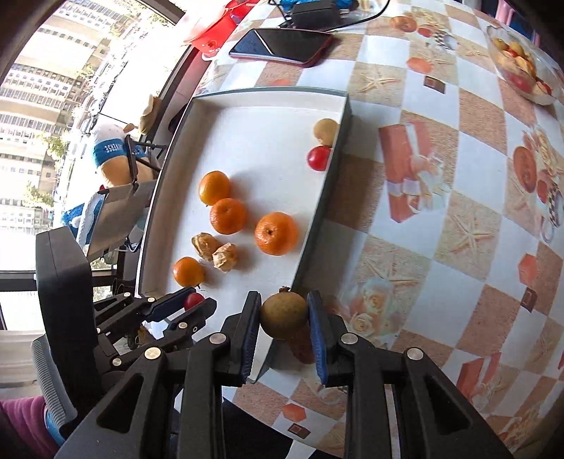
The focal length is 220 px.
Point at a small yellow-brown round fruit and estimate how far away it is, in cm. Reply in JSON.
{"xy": [284, 309], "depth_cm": 10.8}
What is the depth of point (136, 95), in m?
0.889
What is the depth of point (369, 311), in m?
0.163
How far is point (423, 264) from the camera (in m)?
0.147
